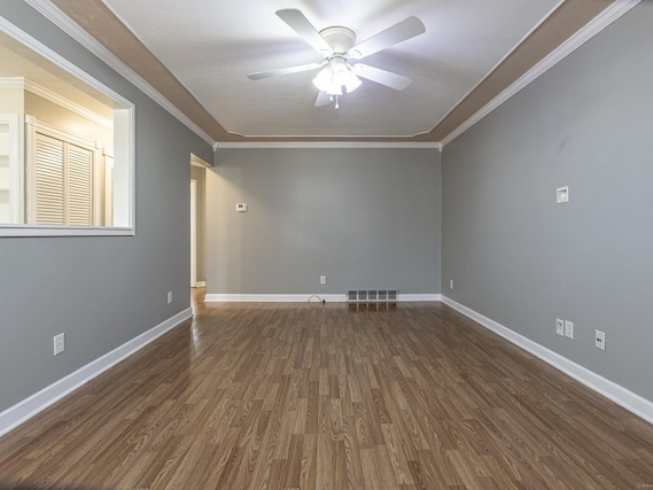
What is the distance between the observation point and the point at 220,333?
3588 mm

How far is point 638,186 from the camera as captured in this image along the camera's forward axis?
6.33ft

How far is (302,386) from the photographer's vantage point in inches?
90.8

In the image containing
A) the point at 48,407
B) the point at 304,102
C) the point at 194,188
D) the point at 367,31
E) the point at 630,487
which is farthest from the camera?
the point at 194,188

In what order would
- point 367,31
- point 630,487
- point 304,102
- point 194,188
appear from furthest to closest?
point 194,188 > point 304,102 > point 367,31 > point 630,487

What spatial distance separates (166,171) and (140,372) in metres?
2.13

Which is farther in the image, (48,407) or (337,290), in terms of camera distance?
(337,290)

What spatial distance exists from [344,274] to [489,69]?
331 cm

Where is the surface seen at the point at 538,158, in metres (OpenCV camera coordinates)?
(1.83, -0.74, 2.84)

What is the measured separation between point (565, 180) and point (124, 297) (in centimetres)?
371

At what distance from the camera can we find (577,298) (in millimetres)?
2400

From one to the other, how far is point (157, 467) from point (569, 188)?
3.12 metres

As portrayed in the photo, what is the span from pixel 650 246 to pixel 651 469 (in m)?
1.14

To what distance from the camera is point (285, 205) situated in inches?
206

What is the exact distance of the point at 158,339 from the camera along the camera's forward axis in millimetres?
3355

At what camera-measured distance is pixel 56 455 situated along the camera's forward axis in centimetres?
159

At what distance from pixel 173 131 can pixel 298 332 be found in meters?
2.69

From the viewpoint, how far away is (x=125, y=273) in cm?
289

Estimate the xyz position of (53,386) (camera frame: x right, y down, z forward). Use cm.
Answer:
(-171, 89, 209)

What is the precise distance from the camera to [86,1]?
2028 millimetres

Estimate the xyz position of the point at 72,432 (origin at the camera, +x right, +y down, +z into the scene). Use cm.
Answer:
(-136, 100, 178)

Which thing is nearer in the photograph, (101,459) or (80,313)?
(101,459)
